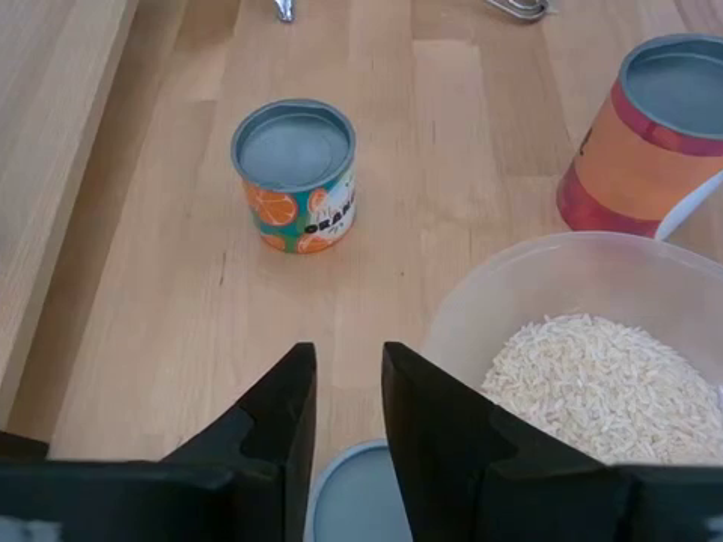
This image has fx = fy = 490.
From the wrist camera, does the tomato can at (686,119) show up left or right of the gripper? Right
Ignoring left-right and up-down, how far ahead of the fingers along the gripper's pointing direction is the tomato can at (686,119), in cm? 12.2 cm
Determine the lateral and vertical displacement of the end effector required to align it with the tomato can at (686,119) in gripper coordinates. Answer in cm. Right 15.5 cm, up 4.8 cm
